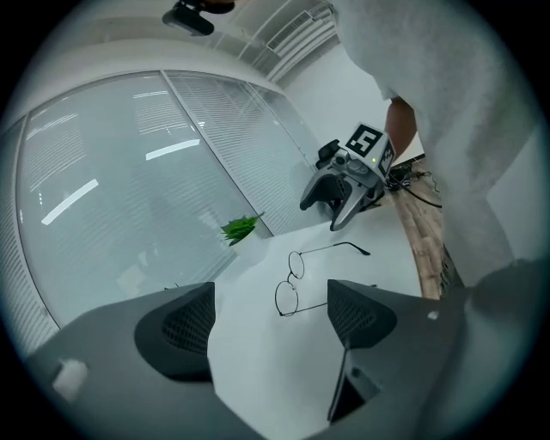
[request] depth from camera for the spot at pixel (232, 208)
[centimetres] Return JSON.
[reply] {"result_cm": 66.3}
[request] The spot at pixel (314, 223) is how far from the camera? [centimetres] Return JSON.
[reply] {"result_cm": 117.6}
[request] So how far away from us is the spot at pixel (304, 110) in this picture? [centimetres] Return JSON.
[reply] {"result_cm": 199.1}
